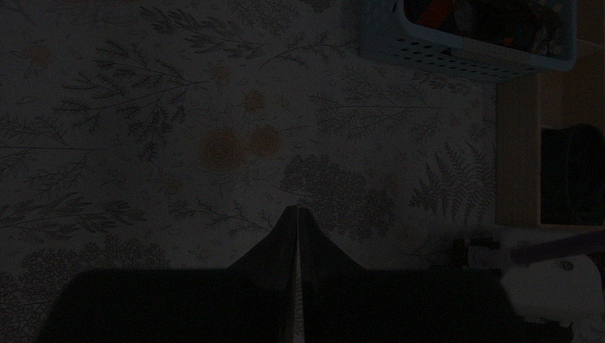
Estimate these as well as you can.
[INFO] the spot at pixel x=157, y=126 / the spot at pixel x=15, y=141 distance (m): 0.100
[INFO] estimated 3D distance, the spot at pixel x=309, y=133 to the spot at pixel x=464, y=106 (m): 0.200
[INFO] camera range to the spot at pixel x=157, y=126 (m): 0.262
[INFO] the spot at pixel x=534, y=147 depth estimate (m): 0.333
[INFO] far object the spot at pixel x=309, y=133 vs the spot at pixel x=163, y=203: spot at pixel x=309, y=133
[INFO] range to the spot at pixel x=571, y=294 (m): 0.211
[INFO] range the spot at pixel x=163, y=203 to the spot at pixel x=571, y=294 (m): 0.315
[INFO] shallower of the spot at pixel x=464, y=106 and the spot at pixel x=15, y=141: spot at pixel x=15, y=141
